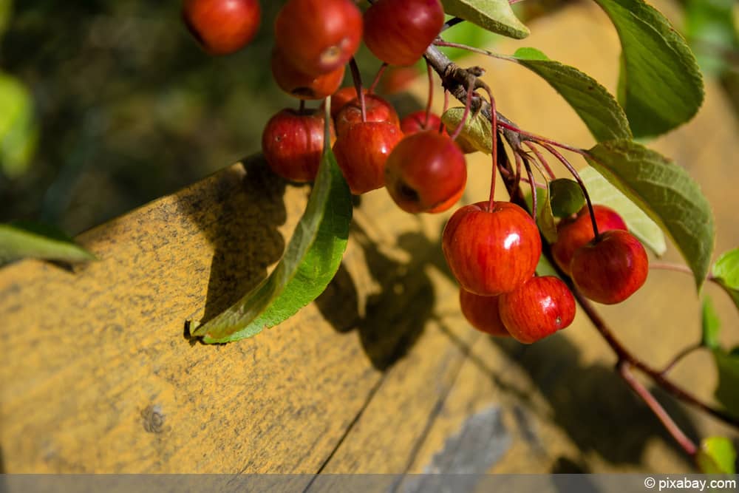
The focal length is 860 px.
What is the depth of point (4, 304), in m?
0.174
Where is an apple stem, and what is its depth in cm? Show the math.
Pixel: (494, 144)
Endpoints: (486, 85), (492, 209)
Apparent size = sqrt((492 - 486)**2 + (209 - 85)**2) = 124 px
Real size ~ 2.9 cm
Depth = focal length * real size / apparent size = 860 * 2.9 / 124 = 20.1 cm
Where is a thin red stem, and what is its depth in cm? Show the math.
Pixel: (579, 182)
Endpoints: (545, 143), (599, 236)
Apparent size = sqrt((599 - 545)**2 + (236 - 143)**2) = 108 px
Real size ~ 2.6 cm
Depth = focal length * real size / apparent size = 860 * 2.6 / 108 = 20.7 cm
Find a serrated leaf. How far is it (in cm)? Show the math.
Pixel: (295, 264)
Endpoints: (230, 341), (347, 187)
Apparent size = sqrt((347 - 230)**2 + (341 - 187)**2) = 193 px
Real size ~ 4.3 cm
Depth = focal length * real size / apparent size = 860 * 4.3 / 193 = 19.2 cm
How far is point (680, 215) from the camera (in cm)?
18.8
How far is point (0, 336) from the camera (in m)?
0.171
